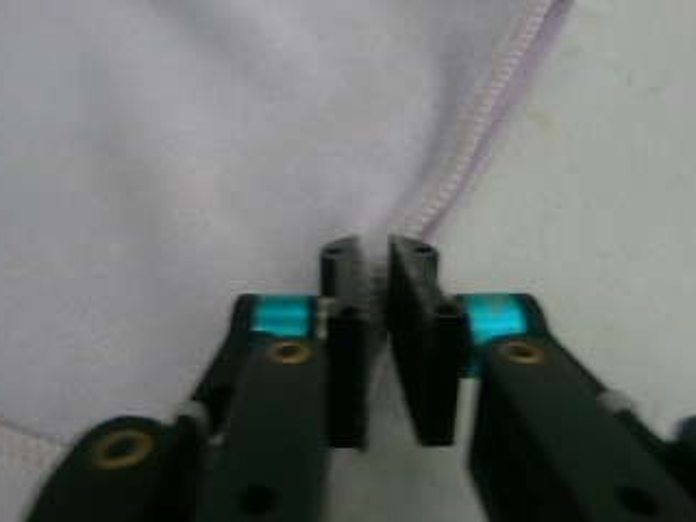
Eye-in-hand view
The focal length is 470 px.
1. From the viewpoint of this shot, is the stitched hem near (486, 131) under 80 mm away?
no
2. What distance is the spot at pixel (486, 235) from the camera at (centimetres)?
Approximately 12.6 cm.
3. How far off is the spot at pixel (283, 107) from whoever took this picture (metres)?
It's about 0.148 m away.
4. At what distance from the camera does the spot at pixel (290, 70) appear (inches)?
It's about 6.1 in away.
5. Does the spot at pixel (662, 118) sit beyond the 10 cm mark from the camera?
yes
